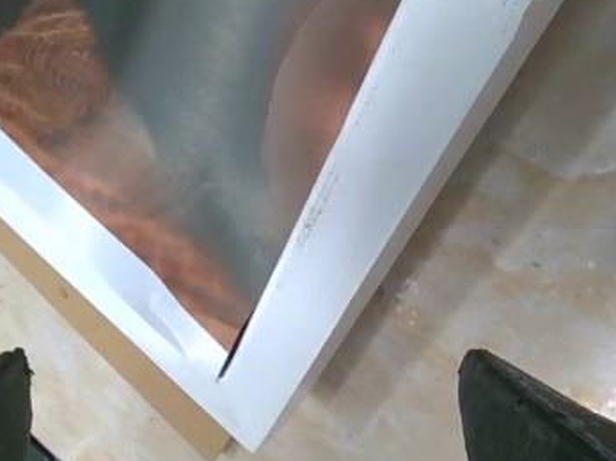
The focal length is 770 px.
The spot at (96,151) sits 21.8 cm from the camera.
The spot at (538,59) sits 15.5 cm from the camera.
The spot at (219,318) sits 20.8 cm from the camera.
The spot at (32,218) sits 24.5 cm from the camera.
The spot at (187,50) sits 18.9 cm from the camera.
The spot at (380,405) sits 22.9 cm from the camera.
